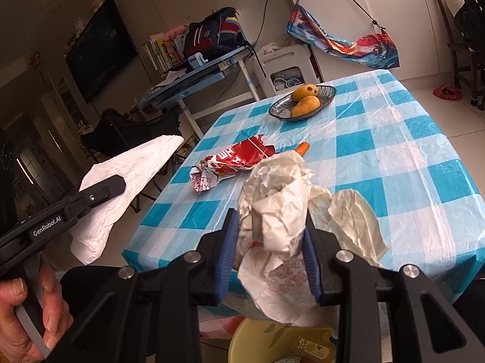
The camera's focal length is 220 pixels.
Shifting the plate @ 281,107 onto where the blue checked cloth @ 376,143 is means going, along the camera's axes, 11.4 cm to the right, 9.6 cm down and 21.5 cm back.
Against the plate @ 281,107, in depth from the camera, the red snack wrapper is closer.
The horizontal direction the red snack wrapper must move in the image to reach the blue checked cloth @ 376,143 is right.
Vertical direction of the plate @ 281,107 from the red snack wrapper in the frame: up
